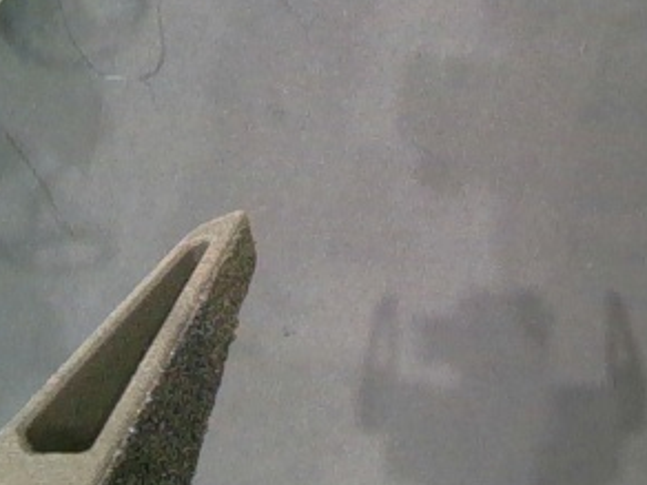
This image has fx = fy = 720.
point (x=18, y=266) camera depth:
38.1cm
camera range to point (x=606, y=74):
32.9cm
distance from point (x=21, y=428) to point (x=18, y=266):
31.6cm
